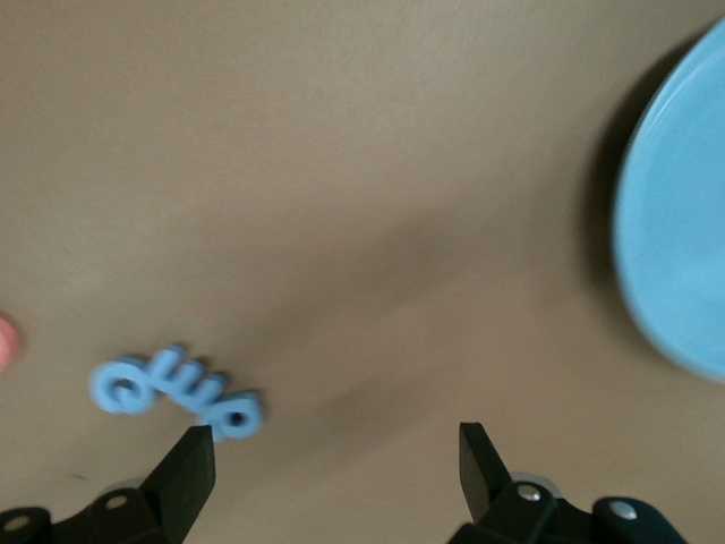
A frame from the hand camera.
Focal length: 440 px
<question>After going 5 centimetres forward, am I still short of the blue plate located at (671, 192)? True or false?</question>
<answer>true</answer>
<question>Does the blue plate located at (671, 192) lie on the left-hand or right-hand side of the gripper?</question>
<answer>right</answer>
